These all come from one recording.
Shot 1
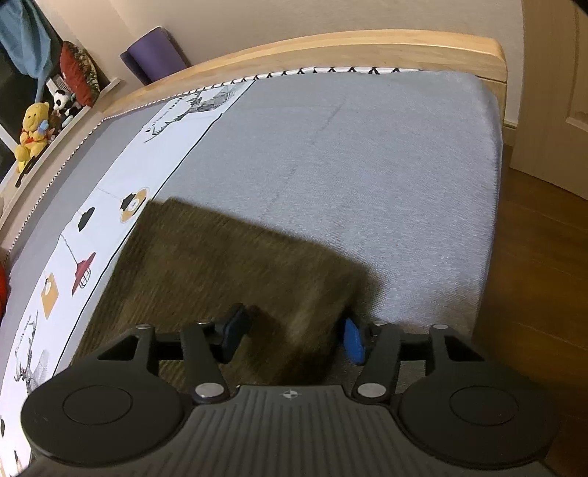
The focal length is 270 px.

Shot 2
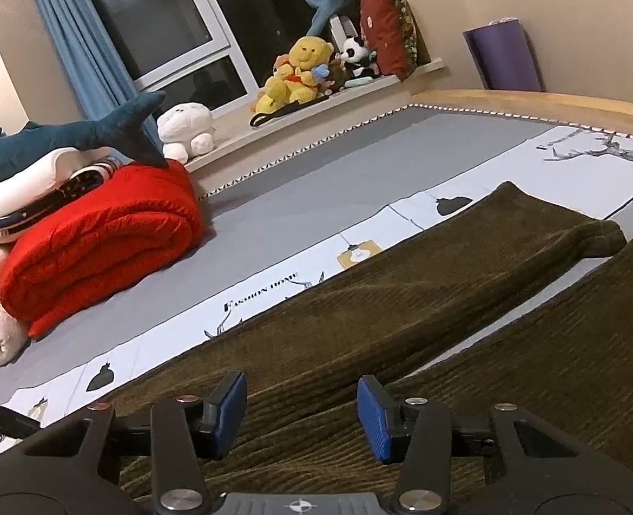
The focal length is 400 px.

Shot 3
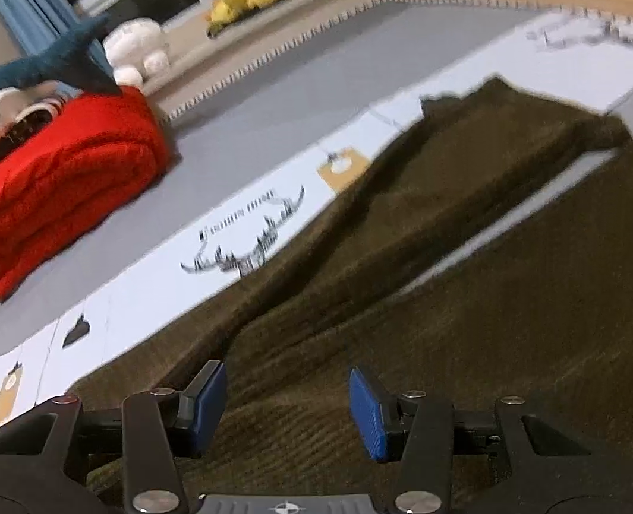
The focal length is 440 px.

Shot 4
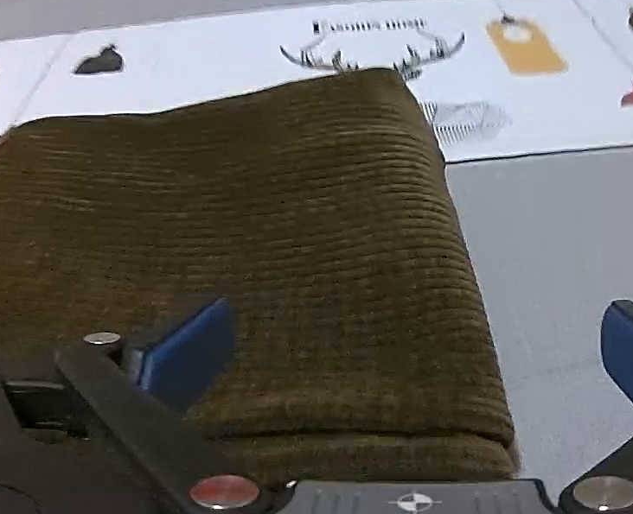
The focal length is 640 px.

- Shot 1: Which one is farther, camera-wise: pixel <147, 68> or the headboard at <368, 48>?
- pixel <147, 68>
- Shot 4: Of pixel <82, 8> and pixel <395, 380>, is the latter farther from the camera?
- no
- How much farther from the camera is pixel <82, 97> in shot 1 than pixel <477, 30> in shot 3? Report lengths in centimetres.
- 17.2 cm
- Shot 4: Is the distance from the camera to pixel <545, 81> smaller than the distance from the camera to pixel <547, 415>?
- no
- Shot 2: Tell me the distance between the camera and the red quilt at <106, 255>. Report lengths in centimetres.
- 85.9 cm
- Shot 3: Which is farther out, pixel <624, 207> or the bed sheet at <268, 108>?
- the bed sheet at <268, 108>
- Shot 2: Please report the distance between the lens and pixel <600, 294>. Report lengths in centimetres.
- 29.3 cm
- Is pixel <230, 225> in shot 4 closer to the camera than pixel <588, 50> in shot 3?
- yes
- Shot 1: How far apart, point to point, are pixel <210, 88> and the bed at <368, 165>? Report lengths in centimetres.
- 44.6 cm
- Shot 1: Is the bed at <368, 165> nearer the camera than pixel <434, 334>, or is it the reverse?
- pixel <434, 334>
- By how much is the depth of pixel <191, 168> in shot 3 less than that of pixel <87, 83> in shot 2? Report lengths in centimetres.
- 77.4 cm
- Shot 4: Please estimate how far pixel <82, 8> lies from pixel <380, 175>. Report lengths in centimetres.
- 60.0 cm
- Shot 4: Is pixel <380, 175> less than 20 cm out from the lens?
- no
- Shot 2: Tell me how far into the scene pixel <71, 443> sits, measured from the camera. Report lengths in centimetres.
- 7.0 cm
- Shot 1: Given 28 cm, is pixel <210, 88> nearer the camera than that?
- no
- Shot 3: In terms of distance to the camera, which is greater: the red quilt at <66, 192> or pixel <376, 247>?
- the red quilt at <66, 192>
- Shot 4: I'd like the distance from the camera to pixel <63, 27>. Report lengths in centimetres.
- 72.6 cm
